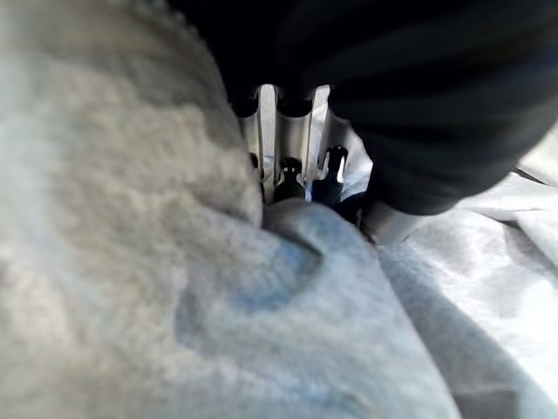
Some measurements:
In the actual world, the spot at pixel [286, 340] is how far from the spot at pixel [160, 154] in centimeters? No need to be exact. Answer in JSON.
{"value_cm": 5}

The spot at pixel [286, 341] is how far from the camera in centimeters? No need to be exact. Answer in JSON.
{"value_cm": 6}

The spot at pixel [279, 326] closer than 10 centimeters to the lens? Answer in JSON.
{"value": true}

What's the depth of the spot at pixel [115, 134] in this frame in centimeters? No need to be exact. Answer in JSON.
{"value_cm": 6}

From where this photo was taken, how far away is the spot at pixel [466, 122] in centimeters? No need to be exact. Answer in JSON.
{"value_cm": 5}

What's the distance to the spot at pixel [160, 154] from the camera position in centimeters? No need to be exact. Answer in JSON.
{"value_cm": 6}

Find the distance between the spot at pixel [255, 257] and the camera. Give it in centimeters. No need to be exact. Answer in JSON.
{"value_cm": 7}

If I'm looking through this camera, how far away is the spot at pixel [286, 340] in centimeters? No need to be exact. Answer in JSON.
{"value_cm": 6}

